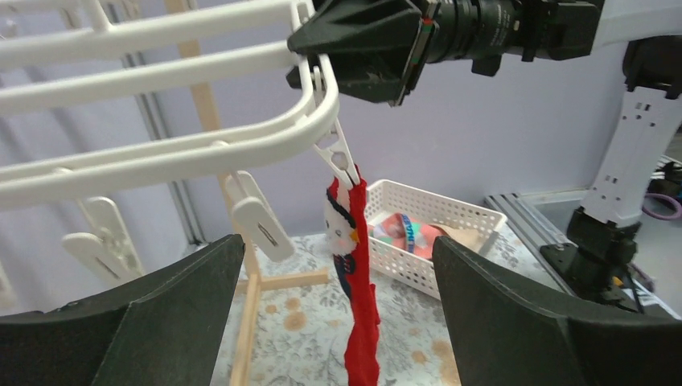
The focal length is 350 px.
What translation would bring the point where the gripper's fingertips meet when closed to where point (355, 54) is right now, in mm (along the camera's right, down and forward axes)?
(11, -115, 83)

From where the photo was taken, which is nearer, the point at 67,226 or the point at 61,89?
the point at 61,89

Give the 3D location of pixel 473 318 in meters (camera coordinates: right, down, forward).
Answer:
(0.039, 0.036, 0.103)

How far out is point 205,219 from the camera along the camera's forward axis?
828 millimetres

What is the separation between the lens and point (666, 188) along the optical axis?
78.9 centimetres

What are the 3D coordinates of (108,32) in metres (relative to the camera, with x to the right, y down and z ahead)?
(-0.175, -0.123, 0.255)

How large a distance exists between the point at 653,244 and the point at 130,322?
0.91m

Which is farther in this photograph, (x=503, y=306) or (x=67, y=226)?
(x=67, y=226)

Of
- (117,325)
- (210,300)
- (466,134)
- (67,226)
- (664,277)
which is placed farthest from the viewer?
(466,134)

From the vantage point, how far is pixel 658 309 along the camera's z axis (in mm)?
546

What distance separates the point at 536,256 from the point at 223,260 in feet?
2.32

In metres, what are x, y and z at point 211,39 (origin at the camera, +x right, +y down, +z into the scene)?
(-0.248, -0.297, 0.649)

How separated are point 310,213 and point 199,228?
0.27 m

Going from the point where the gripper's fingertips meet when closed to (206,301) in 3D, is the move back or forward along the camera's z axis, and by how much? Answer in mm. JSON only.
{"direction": "back", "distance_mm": 40}

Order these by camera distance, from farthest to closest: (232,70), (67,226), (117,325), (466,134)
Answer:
(466,134), (67,226), (232,70), (117,325)

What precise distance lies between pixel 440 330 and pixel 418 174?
1.281 feet

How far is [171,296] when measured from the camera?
87 mm

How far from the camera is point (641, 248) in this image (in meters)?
0.68

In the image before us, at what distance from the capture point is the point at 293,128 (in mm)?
157

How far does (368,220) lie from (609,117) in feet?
2.03

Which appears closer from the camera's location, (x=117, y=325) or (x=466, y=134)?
(x=117, y=325)

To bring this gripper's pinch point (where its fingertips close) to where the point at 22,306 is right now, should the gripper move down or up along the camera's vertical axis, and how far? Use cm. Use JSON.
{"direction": "down", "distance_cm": 10.4}

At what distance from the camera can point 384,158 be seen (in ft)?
2.65

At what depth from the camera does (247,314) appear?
0.59 m

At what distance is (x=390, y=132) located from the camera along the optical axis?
777 millimetres

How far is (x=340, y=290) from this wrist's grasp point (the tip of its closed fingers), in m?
0.52

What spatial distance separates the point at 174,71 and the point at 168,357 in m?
0.19
